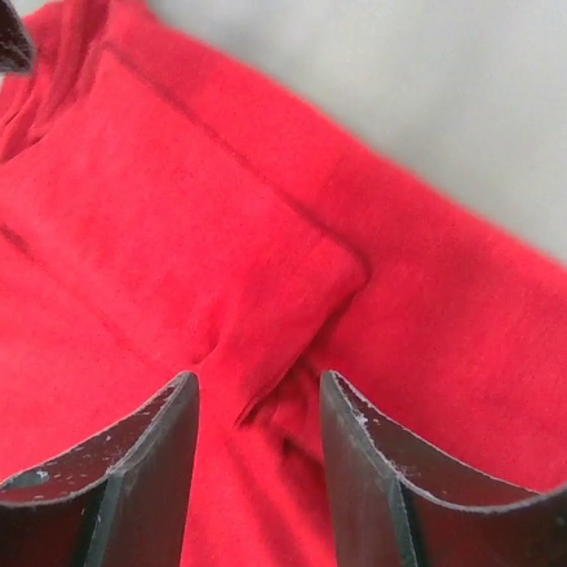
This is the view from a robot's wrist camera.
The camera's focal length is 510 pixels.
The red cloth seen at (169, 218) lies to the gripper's left.
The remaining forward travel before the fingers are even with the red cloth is 4in.
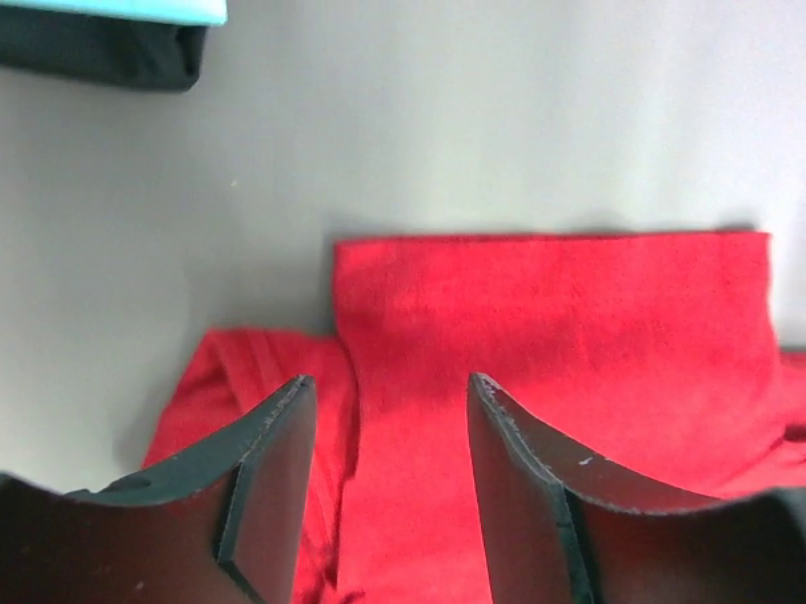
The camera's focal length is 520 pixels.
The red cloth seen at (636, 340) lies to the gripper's right.
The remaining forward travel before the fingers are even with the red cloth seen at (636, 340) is 2in.
